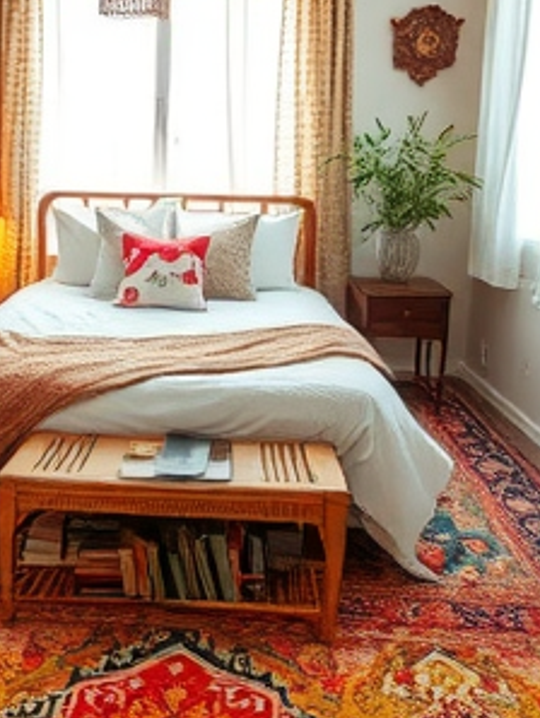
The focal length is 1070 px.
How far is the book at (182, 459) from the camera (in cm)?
299.4
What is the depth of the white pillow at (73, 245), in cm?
516.8
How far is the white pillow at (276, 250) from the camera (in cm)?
518.4
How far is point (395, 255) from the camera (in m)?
5.660
